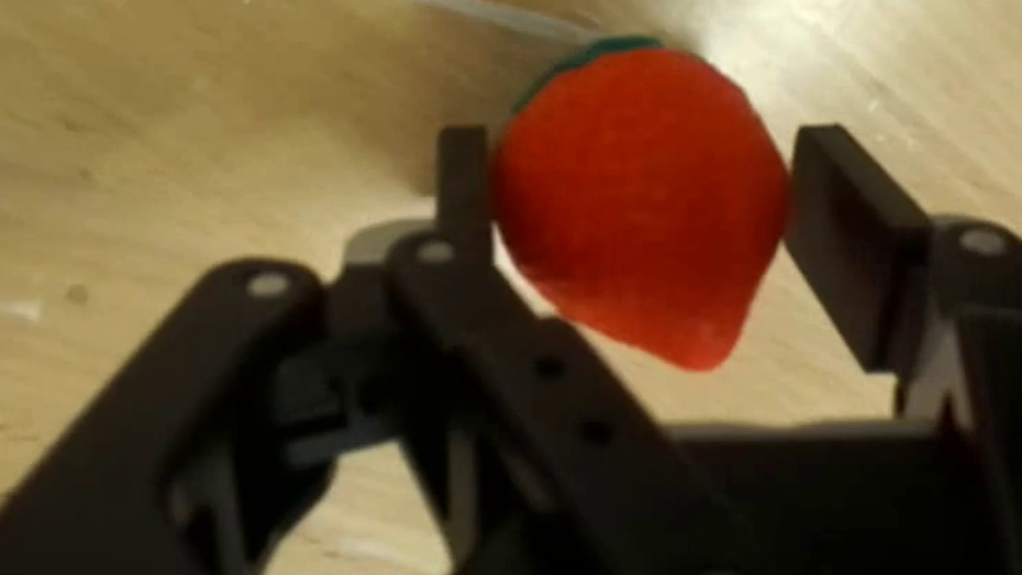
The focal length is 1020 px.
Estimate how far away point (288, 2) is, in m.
0.163
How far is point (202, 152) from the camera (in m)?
0.167
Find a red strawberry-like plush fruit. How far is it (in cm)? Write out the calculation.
Position in the image: (638, 161)
Edges: (504, 133), (775, 249)
Span in pixels = sqrt((775 - 504)^2 + (249 - 133)^2) = 295 px
True span ≈ 4.3 cm
Distance = focal length * true span / span in pixels = 1020 * 4.3 / 295 = 14.9 cm
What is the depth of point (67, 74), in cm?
15.8
